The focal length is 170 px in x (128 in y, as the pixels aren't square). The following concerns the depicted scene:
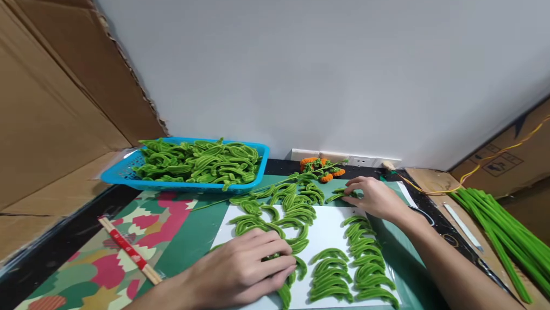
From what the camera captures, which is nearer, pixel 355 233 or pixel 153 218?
pixel 355 233

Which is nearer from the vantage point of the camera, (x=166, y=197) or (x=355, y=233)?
(x=355, y=233)

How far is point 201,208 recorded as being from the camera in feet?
1.211

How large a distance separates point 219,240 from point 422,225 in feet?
1.121

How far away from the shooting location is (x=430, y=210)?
0.352 m

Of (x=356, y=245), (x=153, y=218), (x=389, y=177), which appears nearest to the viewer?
(x=356, y=245)

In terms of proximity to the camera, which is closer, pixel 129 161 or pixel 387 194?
pixel 387 194

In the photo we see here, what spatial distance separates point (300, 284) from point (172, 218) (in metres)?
0.270

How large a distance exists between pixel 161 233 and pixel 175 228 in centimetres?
1.9

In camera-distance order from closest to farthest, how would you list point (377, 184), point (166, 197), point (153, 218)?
point (377, 184) → point (153, 218) → point (166, 197)

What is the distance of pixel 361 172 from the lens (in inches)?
19.42

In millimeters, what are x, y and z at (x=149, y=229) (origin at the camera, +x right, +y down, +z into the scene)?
(-214, 174, 331)

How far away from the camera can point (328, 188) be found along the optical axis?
424 millimetres

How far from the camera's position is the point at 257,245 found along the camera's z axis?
0.697ft

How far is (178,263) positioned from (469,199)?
2.133 ft

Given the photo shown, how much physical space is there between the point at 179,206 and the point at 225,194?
8.6 centimetres

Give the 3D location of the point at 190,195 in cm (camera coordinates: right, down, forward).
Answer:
(-17.8, 11.7, 40.7)

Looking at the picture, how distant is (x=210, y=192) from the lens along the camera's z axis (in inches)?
15.74

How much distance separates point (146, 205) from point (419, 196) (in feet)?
2.088

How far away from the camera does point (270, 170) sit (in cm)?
53.0

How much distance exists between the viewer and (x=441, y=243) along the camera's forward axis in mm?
200

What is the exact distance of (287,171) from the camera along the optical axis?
53.2cm

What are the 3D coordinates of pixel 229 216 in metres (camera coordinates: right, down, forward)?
(-0.089, 0.161, 0.351)
